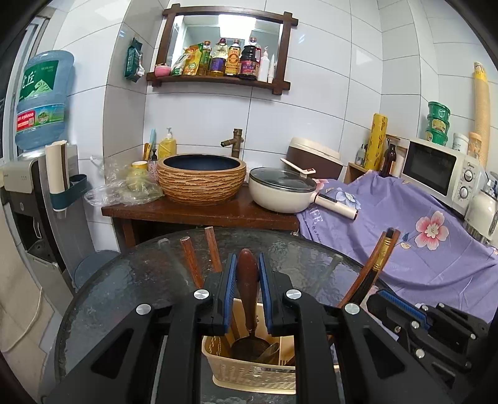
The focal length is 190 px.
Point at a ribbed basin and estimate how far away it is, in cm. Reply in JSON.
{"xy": [201, 180], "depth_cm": 64.1}
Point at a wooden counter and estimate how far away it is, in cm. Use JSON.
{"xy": [199, 214], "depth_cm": 65.8}
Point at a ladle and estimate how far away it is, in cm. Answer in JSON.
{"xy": [248, 280], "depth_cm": 11.3}
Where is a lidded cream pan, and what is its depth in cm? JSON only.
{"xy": [282, 193], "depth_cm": 67.5}
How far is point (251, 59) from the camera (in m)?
0.719
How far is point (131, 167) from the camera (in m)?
0.727
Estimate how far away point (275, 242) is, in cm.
57.3
